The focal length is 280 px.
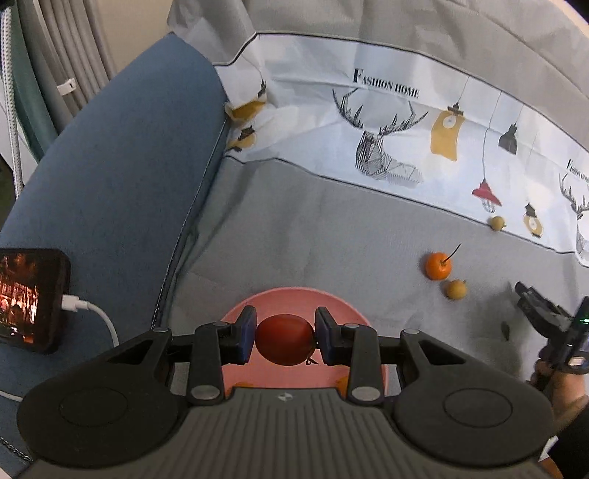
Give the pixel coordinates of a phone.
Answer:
[31, 299]

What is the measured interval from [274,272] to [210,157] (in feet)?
0.65

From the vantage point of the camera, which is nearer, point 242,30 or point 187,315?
point 187,315

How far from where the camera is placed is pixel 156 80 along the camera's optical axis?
28.8cm

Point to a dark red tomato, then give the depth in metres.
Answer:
[284,340], 0.124 metres

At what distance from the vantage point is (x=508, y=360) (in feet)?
0.94

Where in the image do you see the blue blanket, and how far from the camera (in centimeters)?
(110, 184), 21.6 centimeters

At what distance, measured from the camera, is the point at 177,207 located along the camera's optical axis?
0.31 m

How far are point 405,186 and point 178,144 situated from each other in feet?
1.16

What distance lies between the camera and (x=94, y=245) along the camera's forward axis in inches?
7.46

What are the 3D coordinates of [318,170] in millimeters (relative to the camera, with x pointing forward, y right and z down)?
(422, 49, -121)

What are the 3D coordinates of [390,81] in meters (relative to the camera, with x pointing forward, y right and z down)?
(0.402, 0.184, -0.295)

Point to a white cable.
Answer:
(108,320)

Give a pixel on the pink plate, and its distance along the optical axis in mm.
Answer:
[294,299], 307 mm

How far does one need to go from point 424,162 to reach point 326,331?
0.45 meters

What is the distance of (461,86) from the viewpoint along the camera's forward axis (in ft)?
1.21

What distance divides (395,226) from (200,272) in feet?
0.93

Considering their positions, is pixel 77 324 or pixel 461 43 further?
pixel 461 43

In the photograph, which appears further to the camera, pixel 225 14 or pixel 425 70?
pixel 425 70

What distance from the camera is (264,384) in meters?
0.27

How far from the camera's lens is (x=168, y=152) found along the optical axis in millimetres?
276

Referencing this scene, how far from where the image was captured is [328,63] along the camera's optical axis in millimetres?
404
